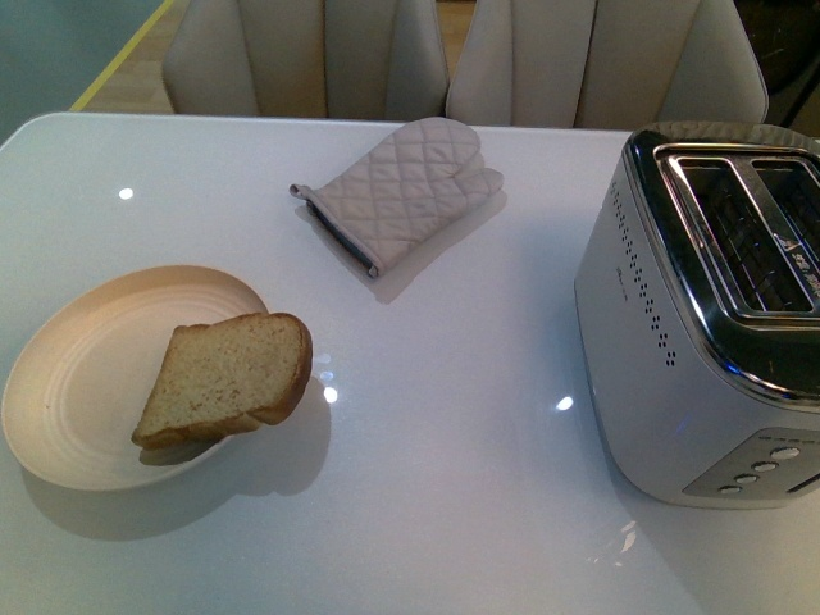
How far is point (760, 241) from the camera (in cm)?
34.0
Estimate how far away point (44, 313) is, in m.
0.475
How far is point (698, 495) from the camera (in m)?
0.346
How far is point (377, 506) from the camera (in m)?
0.405
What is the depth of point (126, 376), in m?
0.461
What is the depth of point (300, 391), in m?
0.388
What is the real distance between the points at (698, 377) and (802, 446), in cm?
7.1
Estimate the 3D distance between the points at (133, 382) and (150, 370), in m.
0.020
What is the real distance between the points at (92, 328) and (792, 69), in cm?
204.9
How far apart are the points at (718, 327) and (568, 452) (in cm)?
19.5
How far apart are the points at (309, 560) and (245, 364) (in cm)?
16.0
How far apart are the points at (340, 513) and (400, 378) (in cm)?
12.5
